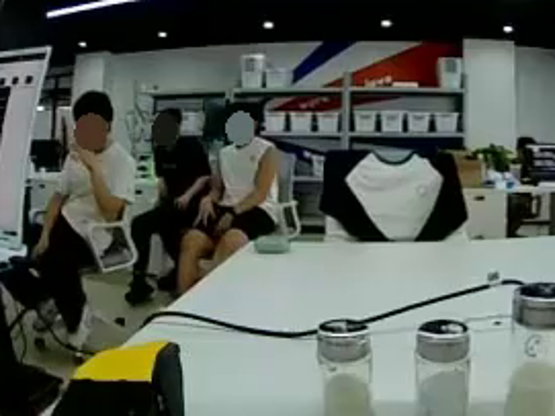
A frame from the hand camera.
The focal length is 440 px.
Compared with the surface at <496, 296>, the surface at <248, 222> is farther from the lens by 208 centimetres.
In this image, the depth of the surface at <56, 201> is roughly 197 centimetres.
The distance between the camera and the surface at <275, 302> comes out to 68 centimetres.
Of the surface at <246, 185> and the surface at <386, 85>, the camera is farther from the surface at <386, 85>.
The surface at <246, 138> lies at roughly 278 centimetres from the camera.
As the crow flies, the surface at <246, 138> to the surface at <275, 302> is 219 centimetres.
